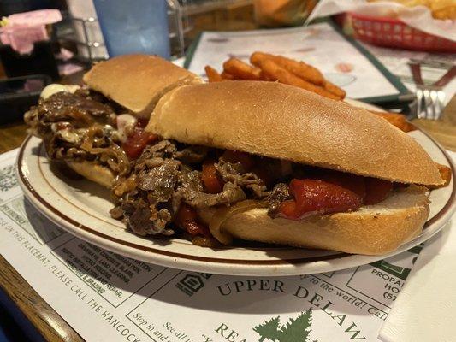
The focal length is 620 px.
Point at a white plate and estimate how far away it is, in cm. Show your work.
Pixel: (182, 254)
Endpoints: (32, 203), (429, 237)
Size in the image = √((429 − 32)² + (237 − 203)²) = 398 px
True size ≈ 25.3 cm
Distance from the camera = focal length × true size / size in the image = 620 × 25.3 / 398 = 39.4 cm
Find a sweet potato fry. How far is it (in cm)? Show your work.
Pixel: (291, 79)
Endpoints: (258, 63), (338, 99)
Size in the image = √((338 − 258)² + (99 − 63)²) = 88 px
True size ≈ 7.3 cm
Distance from the camera = focal length × true size / size in the image = 620 × 7.3 / 88 = 51.4 cm
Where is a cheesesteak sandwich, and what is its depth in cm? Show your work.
Pixel: (275, 171)
Endpoints: (134, 161), (440, 184)
Size in the image = √((440 − 134)² + (184 − 161)²) = 307 px
True size ≈ 19.4 cm
Distance from the camera = focal length × true size / size in the image = 620 × 19.4 / 307 = 39.2 cm
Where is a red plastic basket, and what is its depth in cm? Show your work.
Pixel: (396, 34)
Endpoints: (351, 22), (455, 49)
Size in the image = √((455 − 351)² + (49 − 22)²) = 107 px
True size ≈ 13.4 cm
Distance from the camera = focal length × true size / size in the image = 620 × 13.4 / 107 = 77.6 cm
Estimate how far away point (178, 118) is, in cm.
43.3
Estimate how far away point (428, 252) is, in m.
0.402
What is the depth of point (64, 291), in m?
0.390
